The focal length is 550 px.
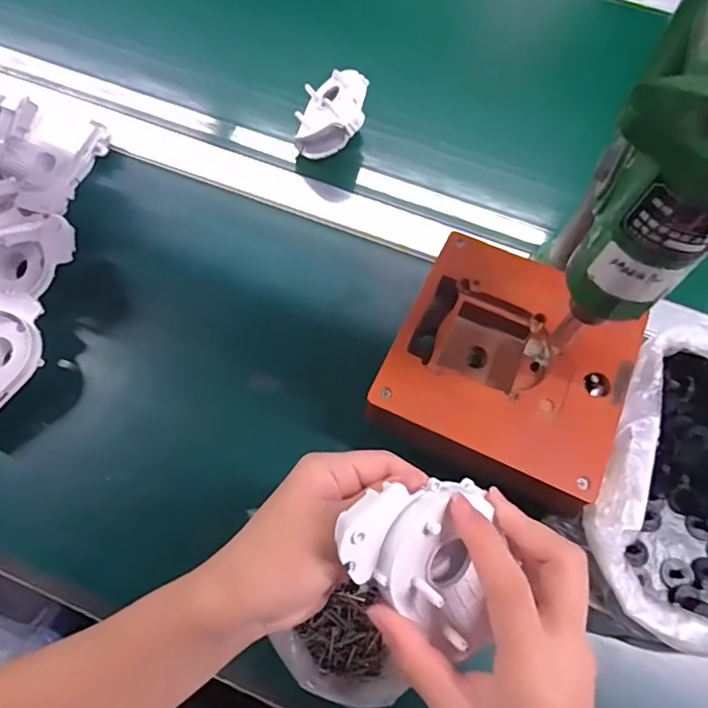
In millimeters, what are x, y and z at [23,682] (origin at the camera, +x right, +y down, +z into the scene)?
(-164, 163, 270)

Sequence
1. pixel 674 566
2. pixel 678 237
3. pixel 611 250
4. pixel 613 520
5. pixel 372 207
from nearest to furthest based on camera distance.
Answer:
pixel 678 237
pixel 611 250
pixel 613 520
pixel 674 566
pixel 372 207

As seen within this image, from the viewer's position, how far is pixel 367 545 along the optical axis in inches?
9.39

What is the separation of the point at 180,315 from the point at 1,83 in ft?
1.10

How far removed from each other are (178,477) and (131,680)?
0.17m

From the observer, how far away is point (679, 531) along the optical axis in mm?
387

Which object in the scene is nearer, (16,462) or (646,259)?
(646,259)

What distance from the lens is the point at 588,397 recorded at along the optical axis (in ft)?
1.16

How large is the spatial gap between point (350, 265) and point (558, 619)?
343mm

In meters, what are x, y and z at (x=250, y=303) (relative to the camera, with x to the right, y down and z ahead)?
(-0.089, -0.043, 0.465)

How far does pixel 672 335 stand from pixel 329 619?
0.30m

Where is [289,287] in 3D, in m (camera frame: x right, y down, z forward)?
(-0.057, -0.058, 0.480)

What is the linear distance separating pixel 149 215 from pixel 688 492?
0.49 metres

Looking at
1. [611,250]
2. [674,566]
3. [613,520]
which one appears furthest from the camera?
[674,566]

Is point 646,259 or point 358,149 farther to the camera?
point 358,149

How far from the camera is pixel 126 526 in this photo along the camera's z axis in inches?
15.59

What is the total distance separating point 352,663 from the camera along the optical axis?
1.026 ft

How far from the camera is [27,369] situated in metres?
0.40

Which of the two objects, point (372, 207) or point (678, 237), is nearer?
point (678, 237)

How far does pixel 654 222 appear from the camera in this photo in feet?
0.69

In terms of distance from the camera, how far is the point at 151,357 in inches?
17.32

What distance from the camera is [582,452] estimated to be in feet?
1.11

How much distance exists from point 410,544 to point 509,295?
0.21 meters
